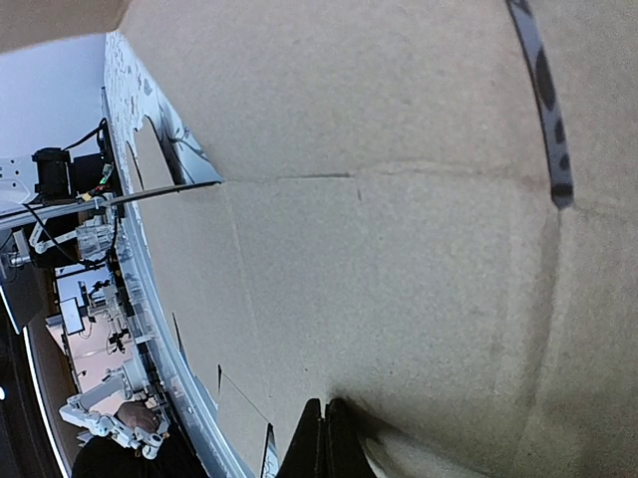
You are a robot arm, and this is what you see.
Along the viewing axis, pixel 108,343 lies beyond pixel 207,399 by 2767 mm.
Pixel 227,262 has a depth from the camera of 127 mm.
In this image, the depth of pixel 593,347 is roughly 35 mm.
